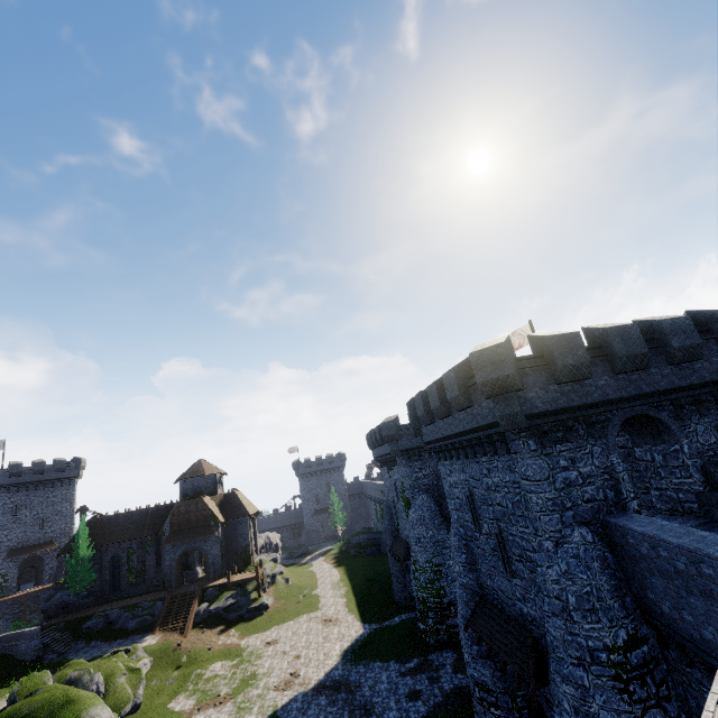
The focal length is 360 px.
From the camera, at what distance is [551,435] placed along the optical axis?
13312 mm

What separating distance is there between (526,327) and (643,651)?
19171 millimetres

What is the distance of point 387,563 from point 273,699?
28.6m

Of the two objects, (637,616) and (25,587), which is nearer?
(637,616)

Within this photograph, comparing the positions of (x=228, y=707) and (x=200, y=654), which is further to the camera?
(x=200, y=654)

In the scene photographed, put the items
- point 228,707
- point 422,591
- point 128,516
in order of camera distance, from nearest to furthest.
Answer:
point 228,707, point 422,591, point 128,516

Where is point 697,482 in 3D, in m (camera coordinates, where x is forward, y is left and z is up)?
(13.40, -12.62, -4.63)

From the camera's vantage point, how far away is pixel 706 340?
14.8 metres

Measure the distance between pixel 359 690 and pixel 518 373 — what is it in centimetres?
2367

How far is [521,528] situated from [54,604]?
4909 centimetres

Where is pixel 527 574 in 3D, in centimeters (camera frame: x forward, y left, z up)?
(1386, -652, -834)

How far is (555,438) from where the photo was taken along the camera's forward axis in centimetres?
1330

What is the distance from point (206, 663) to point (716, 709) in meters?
37.3

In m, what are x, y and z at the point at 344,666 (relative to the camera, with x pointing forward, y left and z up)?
(25.91, 1.01, -22.22)

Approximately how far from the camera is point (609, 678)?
10.5 m

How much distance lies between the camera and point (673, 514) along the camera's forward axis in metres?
14.5

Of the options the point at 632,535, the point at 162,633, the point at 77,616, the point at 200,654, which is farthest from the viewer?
the point at 77,616

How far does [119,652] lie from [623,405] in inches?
1594

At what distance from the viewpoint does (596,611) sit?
11.1m

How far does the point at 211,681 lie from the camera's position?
27078mm

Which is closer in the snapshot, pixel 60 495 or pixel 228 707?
pixel 228 707

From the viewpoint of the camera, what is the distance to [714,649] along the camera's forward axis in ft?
28.0

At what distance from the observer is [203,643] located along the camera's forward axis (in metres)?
32.3
